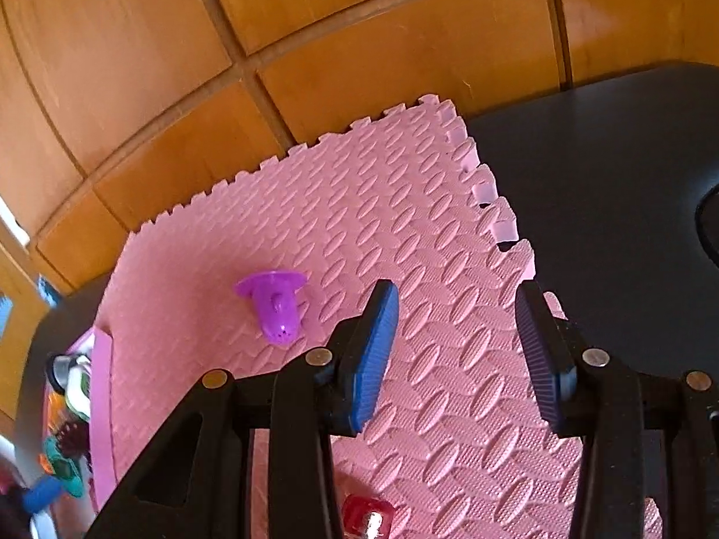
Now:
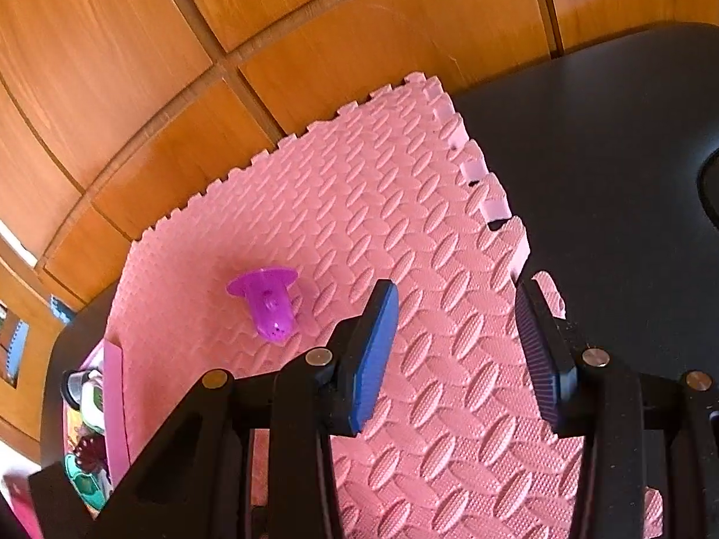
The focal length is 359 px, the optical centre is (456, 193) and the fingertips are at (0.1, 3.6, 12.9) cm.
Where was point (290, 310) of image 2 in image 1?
[296, 315]
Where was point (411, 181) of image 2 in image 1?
[423, 199]
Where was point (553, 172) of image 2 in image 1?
[561, 200]
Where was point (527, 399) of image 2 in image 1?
[531, 410]
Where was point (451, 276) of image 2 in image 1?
[461, 291]
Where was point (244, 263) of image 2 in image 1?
[249, 265]
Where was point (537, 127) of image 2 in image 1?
[546, 156]
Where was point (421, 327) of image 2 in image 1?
[430, 339]
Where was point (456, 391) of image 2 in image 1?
[462, 400]
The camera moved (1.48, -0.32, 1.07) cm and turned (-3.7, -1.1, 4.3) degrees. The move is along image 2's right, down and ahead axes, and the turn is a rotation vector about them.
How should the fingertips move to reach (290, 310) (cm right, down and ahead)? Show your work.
Match in image 1: (296, 315)
Lens distortion: too large to triangulate
Depth by eye ≈ 22.4 cm
Right of the camera ≈ -11.7 cm
Down from the camera ≈ 8.3 cm
Offset = (right, down, depth) - fingertips = (-11.7, 8.3, 22.4) - (0.1, 3.6, 12.9) = (-11.8, 4.7, 9.5) cm
Between the fingers? no
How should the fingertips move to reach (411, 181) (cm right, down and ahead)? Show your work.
Match in image 1: (423, 199)
Lens distortion: small
Corrected for the turn = (423, 199) rotated by (3.7, 1.1, -4.3) degrees = (430, 178)
Disparity in x = 430 - 411 = 19 px
Pixels from centre = 430 - 456 = -26 px
Depth = (focal length * move right - pixels from centre * move ahead) / disparity = (359 * 1.48 - (-26) * 1.07) / 19 = (531.32 - (-27.82)) / 19 = 559.14 / 19 = 29.4 cm
Right of the camera = (x - centre x) * depth / focal length = (411 - 456) * 29.4 / 359 = -3.7 cm
Down from the camera = (y - centre y) * depth / focal length = (181 - 193) * 29.4 / 359 = -1.0 cm
Offset = (right, down, depth) - fingertips = (-3.7, -1.0, 29.4) - (0.1, 3.6, 12.9) = (-3.8, -4.6, 16.5) cm
Between the fingers? no
